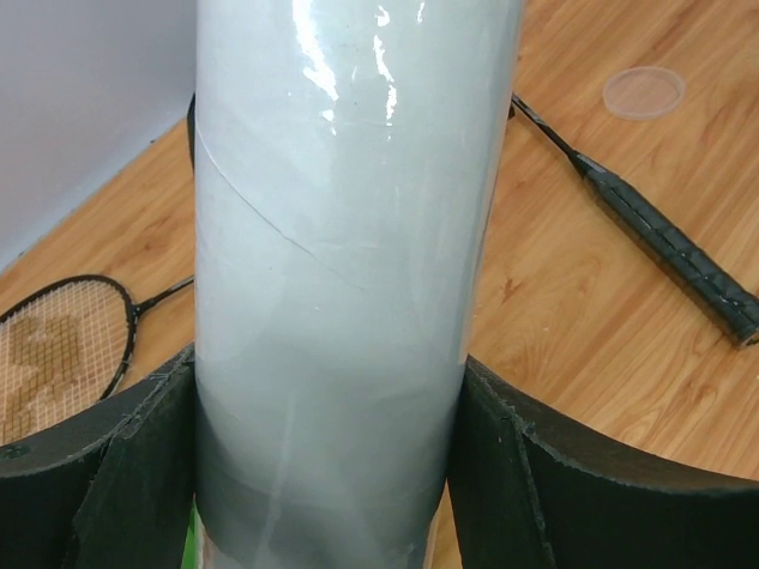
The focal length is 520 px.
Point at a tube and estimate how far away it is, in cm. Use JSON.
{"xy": [353, 89], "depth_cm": 7.7}
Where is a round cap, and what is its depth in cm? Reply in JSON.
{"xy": [643, 92], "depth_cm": 47.6}
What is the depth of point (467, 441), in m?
0.113
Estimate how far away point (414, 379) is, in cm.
9.5
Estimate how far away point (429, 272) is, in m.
0.089
